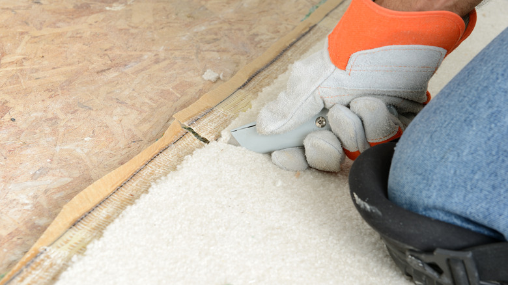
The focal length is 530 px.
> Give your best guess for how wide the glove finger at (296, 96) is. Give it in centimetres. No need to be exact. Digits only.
4
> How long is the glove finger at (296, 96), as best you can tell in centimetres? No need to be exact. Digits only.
9
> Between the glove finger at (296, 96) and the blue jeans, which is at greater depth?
glove finger
